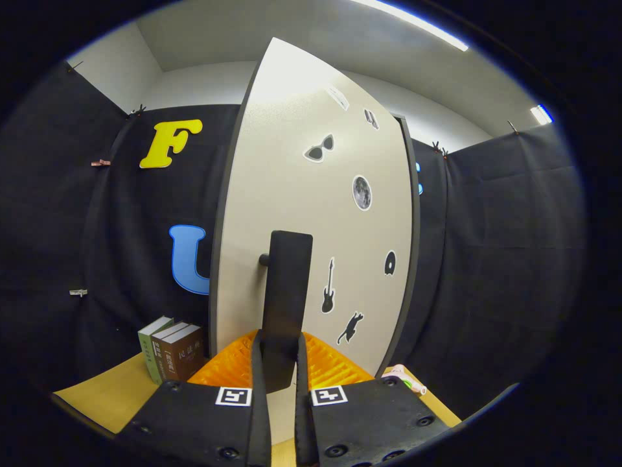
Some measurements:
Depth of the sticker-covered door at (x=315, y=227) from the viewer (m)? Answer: About 0.200 meters.
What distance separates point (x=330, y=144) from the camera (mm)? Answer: About 224 millimeters.
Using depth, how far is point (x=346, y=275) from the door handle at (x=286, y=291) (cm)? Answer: About 12.4 centimeters.
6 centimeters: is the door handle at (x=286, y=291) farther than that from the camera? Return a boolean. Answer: True
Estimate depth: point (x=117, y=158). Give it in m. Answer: About 0.655 meters.
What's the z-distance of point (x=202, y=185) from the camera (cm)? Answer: About 75.8 centimeters.
